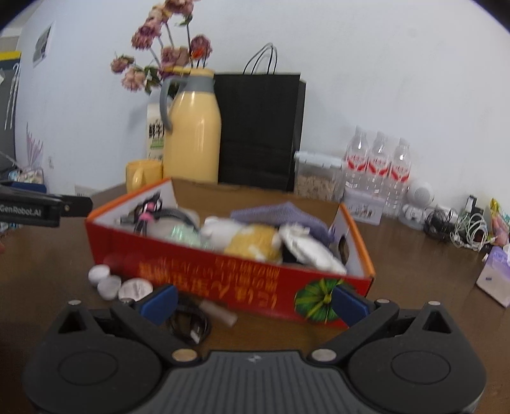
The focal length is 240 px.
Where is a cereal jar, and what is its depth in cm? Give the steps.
Pixel: (315, 175)
Edges: (294, 173), (342, 179)
Apparent span = sqrt((342 - 294)**2 + (179 - 173)**2) = 48 px
Real span ~ 11.8 cm
Depth = focal length * real span / apparent span = 240 * 11.8 / 48 = 59.0 cm
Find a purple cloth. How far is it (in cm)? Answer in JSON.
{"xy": [280, 213], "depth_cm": 27.0}
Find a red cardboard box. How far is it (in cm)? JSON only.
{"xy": [222, 271], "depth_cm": 21.8}
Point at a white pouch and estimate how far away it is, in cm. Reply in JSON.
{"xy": [305, 248], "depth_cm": 24.8}
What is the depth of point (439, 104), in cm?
45.1
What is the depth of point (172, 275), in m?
0.23
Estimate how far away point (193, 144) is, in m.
0.49
